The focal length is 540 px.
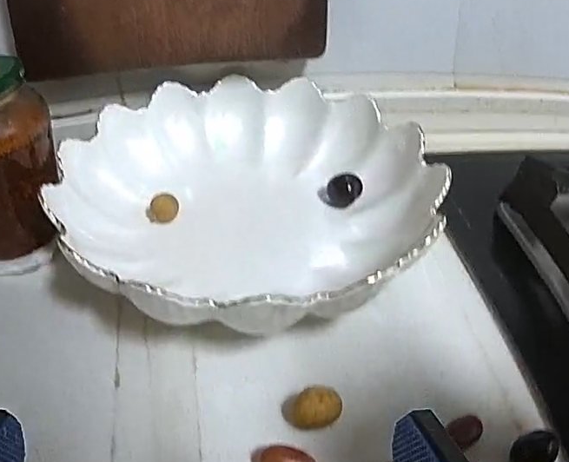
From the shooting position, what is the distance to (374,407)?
0.297 metres

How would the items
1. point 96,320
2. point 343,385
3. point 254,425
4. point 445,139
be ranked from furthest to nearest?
point 445,139 → point 96,320 → point 343,385 → point 254,425

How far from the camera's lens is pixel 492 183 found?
47.5 cm

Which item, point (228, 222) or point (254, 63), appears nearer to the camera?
point (228, 222)

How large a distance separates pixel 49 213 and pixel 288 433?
20.4cm

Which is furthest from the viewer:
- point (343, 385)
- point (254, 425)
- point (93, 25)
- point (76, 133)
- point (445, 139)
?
point (445, 139)

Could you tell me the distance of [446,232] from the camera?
424mm

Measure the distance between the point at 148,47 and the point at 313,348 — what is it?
0.281 meters

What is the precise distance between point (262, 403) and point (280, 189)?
20.3cm

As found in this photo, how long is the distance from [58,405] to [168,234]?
0.524 feet

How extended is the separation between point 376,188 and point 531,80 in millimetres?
280

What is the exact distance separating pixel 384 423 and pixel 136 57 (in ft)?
1.131

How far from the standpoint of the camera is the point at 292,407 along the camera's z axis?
297 mm

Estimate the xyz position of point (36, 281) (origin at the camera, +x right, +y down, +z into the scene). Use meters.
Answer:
(-0.185, 0.037, 0.369)

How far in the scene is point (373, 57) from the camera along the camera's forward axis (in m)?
0.506

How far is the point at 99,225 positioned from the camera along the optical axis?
37.6 cm

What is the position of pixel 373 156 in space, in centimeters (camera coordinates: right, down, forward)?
(7.5, -6.2, 44.0)

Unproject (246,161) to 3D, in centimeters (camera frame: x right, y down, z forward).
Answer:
(-3.3, -6.2, 47.4)

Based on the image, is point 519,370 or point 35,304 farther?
point 35,304

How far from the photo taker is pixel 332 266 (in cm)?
37.9

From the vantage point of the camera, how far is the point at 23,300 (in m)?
0.353

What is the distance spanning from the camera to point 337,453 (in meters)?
0.273

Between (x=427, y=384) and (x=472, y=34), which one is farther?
(x=472, y=34)
